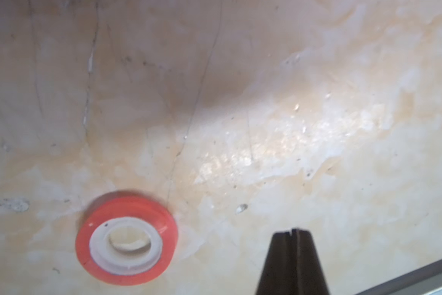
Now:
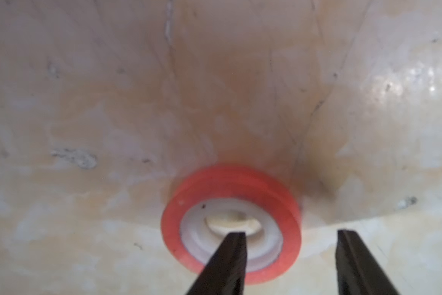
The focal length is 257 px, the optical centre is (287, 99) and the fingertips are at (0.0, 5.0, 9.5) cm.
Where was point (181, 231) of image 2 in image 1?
[90, 247]
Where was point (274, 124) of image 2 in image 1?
[152, 168]
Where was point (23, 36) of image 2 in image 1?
out of view
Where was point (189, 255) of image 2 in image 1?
[96, 266]
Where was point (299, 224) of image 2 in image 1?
[175, 231]
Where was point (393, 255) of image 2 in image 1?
[243, 246]
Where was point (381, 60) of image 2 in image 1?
[207, 128]
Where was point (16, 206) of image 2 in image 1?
out of view
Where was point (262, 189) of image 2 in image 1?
[148, 209]
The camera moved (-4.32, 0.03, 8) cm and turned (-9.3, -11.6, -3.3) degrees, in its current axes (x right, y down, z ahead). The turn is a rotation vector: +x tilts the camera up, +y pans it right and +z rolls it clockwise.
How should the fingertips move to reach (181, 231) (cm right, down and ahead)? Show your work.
Match in image 1: (90, 247)
Lens distortion: small
Without the rotation = (90, 247) rotated by (9.3, 11.6, 3.3) degrees = (166, 175)
Shift in y = 175 - 231 = -56 px
Pixels from centre = 175 - 99 = 76 px
Depth = (focal length * move down - pixels from centre * move ahead) / shift = (257 * 0.03 - 76 * 8) / (-56) = (7.71 - 608) / (-56) = -600.29 / (-56) = 10.7 cm
Right of the camera ~ -4.4 cm
Down from the camera ~ 5.2 cm
From the fingertips = (right, down, depth) - fingertips = (-4.4, 5.2, 10.7) - (0.0, 5.0, 9.5) = (-4.4, 0.2, 1.2) cm
Between the fingers? maybe
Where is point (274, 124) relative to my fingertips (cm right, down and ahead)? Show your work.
Match in image 1: (152, 168)
Lens distortion: small
Without the rotation = (152, 168) rotated by (9.3, 11.6, 3.3) degrees = (213, 115)
Shift in x = 213 - 274 = -61 px
Pixels from centre = 213 - 287 = -74 px
Depth = (focal length * move right - pixels from centre * move ahead) / shift = (257 * (-4.32) - (-74) * 8) / (-61) = (-1110.24 - (-592)) / (-61) = -518.24 / (-61) = 8.5 cm
Right of the camera = (x - centre x) * depth / focal length = (274 - 287) * 8.5 / 257 = -0.4 cm
Down from the camera = (y - centre y) * depth / focal length = (124 - 99) * 8.5 / 257 = 0.8 cm
From the fingertips = (right, down, depth) - fingertips = (-0.4, 0.8, 8.5) - (0.0, 5.0, 9.5) = (-0.4, -4.2, -1.0) cm
Between the fingers? no
